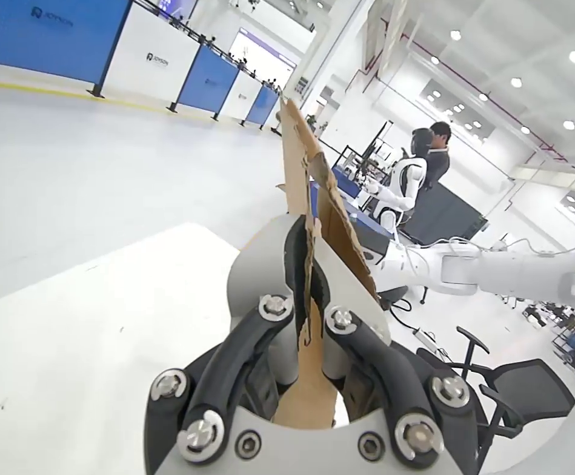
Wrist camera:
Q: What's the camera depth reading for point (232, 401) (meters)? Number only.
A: 0.07
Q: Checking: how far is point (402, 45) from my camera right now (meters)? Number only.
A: 6.48
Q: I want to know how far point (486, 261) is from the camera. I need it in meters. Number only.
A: 0.53
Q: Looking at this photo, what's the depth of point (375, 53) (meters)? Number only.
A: 6.70
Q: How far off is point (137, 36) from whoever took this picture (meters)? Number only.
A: 3.25
